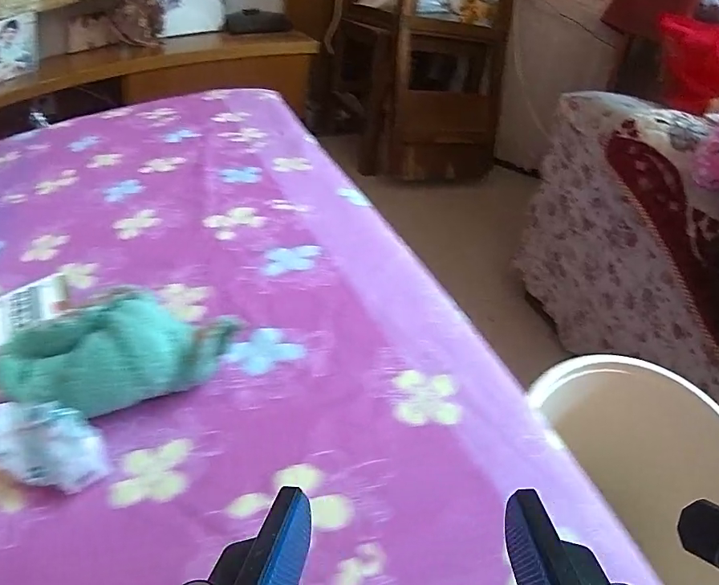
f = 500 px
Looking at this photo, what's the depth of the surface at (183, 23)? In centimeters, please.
133.0
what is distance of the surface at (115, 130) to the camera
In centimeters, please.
55.3
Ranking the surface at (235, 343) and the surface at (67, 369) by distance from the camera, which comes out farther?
surface at (235, 343)
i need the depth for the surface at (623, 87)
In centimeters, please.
135.3
